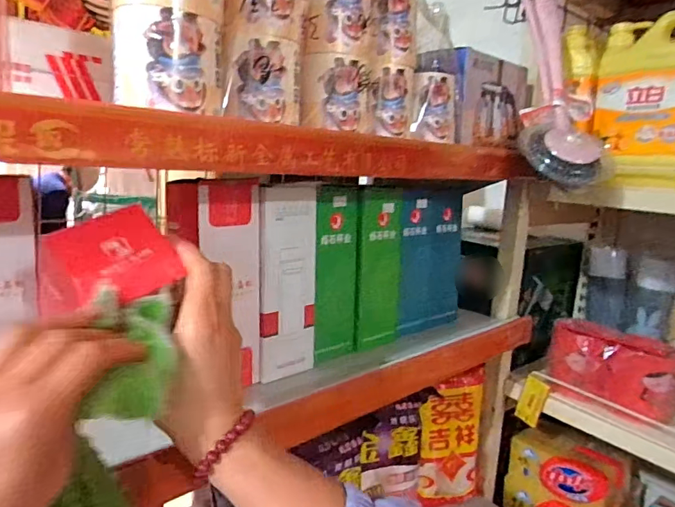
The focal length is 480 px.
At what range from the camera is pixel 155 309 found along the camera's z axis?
31.3 cm

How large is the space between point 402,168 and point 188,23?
24.9 centimetres

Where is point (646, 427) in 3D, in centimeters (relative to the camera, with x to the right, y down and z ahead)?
(43.2, 24.2, 67.8)

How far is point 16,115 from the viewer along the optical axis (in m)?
0.260

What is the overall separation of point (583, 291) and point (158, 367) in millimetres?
968

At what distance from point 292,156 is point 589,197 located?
0.536 meters

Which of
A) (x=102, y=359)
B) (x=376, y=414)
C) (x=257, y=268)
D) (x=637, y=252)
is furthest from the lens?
(x=637, y=252)

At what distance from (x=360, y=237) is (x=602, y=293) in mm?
634

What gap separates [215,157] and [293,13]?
15.2 cm

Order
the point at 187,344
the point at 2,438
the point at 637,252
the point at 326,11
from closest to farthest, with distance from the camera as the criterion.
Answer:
the point at 2,438 → the point at 187,344 → the point at 326,11 → the point at 637,252

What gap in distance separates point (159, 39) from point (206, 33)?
0.116ft

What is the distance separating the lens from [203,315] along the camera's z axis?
317mm

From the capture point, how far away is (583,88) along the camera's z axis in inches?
28.82

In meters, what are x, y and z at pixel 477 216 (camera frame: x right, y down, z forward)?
(0.341, -0.090, 1.162)

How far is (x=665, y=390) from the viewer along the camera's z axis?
69.6 centimetres

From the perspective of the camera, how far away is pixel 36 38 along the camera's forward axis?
450 mm

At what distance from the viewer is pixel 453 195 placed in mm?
718

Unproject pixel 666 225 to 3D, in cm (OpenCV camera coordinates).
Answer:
(57.7, -5.0, 83.6)

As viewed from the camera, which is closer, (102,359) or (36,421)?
(36,421)

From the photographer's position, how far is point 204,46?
341 mm

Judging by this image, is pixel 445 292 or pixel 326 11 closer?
pixel 326 11

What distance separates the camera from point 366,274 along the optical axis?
0.622 m
